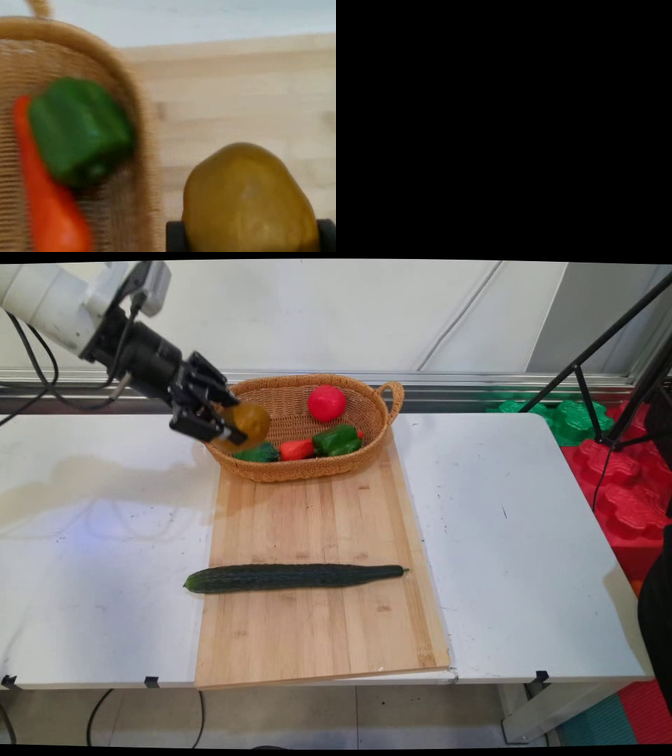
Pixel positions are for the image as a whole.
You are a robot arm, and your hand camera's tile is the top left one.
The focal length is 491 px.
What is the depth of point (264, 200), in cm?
16.5
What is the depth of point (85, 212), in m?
0.407
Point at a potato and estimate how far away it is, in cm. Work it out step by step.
Location: (254, 233)
Edge pixels: (187, 238), (318, 228)
Size in pixels = √((318 − 187)² + (238 − 228)²) = 131 px
True size ≈ 4.4 cm
Distance from the camera = focal length × true size / size in pixels = 491 × 4.4 / 131 = 16.5 cm
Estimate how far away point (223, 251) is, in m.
0.158
